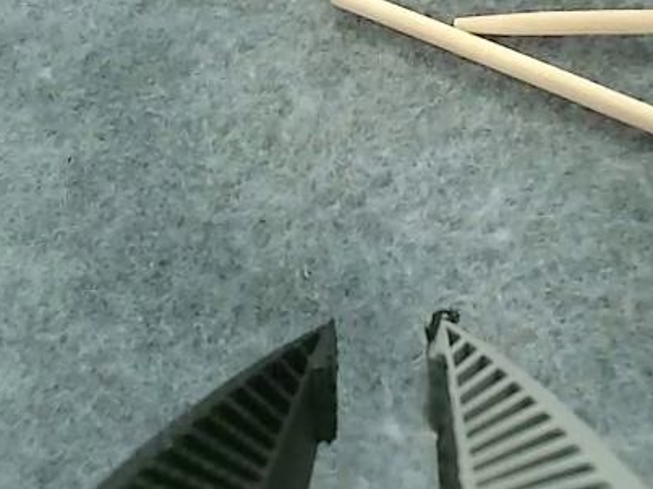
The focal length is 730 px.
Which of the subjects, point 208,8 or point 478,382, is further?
point 208,8

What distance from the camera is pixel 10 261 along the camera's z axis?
0.20m

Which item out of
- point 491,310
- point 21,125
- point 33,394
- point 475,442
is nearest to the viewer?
point 475,442

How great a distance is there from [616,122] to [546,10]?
3.5 centimetres

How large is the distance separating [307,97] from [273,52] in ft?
0.06

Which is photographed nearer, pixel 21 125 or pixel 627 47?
pixel 627 47

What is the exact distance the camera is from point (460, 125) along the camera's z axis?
178 millimetres

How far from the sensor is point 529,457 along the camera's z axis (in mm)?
87

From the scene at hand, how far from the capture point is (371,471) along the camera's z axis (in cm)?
16.0

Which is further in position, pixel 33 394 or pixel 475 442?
pixel 33 394

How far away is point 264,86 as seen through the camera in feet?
0.64

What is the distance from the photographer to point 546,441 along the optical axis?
0.09 metres

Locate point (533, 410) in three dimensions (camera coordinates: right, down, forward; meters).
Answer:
(0.027, 0.022, 0.096)

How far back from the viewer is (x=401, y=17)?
0.607 ft

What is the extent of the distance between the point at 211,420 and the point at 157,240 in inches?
3.80

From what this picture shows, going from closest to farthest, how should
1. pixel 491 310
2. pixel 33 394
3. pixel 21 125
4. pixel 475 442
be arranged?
pixel 475 442
pixel 491 310
pixel 33 394
pixel 21 125

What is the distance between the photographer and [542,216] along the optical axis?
0.17m

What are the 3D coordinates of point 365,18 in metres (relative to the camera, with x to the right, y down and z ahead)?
(0.010, -0.060, 0.193)

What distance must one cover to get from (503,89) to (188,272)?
0.297 ft

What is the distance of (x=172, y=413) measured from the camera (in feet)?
0.58

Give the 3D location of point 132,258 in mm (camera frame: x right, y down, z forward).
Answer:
(-50, 4, 191)

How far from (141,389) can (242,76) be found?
0.280ft
